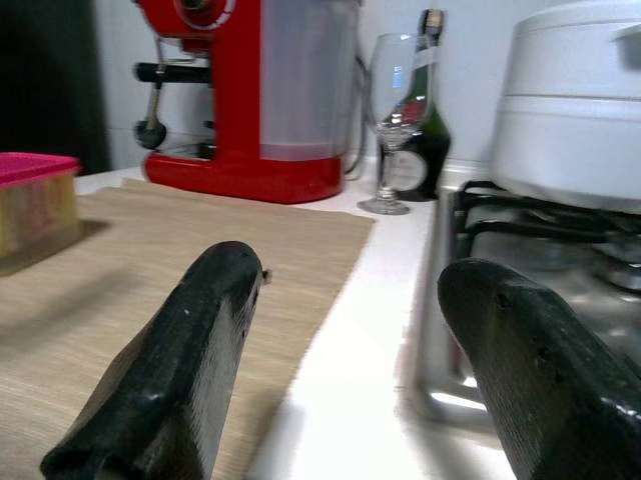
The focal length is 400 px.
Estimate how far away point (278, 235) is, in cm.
38.2
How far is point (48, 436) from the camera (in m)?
0.150
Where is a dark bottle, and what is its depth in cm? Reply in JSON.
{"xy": [417, 164], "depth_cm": 52.4}
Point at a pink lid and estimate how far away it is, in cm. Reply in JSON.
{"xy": [50, 165], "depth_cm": 29.3}
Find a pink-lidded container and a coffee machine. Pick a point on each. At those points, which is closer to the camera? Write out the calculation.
Pink-lidded container: at (38, 217), depth ≈ 28.8 cm
Coffee machine: at (278, 74), depth ≈ 46.4 cm
Depths: 28.8 < 46.4
Closer to the camera: pink-lidded container
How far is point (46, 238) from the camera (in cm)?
29.8
